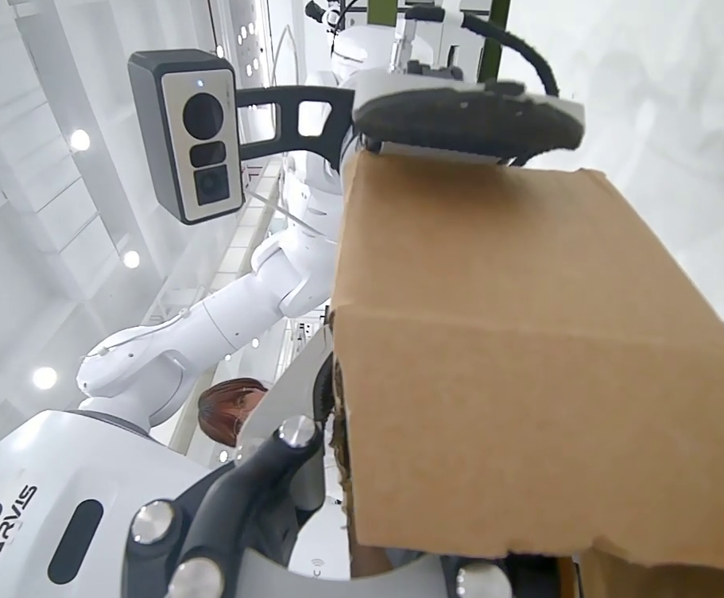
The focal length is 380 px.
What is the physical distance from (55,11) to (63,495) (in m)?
5.06

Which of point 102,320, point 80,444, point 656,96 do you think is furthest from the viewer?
point 102,320

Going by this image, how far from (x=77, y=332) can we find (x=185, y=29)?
4519 millimetres

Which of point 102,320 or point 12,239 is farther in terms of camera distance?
point 102,320

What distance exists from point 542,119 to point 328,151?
152mm

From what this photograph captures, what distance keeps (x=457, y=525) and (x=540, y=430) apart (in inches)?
0.77

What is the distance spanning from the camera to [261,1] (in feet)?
18.71

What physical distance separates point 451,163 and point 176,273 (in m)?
5.74

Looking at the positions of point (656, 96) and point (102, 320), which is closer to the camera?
point (656, 96)

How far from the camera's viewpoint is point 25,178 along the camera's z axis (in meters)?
3.36

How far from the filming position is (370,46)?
0.25 meters

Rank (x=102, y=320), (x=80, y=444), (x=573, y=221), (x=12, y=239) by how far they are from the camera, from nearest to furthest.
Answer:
(x=573, y=221), (x=80, y=444), (x=12, y=239), (x=102, y=320)

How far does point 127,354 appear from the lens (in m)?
0.48

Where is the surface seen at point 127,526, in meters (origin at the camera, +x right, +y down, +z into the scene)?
(-0.217, 0.209, 0.322)

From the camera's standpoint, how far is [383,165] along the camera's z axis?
11.2cm

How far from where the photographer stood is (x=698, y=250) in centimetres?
19.9

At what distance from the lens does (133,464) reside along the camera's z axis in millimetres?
365

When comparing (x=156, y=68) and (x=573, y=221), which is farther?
(x=156, y=68)

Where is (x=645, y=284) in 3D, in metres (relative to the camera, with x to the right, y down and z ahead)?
(0.054, -0.003, 0.070)

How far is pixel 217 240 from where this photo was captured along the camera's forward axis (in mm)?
6065

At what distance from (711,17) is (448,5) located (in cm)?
13.9

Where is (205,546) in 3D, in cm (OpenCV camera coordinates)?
(-2.5, 4.0, 5.7)

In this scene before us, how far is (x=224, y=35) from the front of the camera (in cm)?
601.7
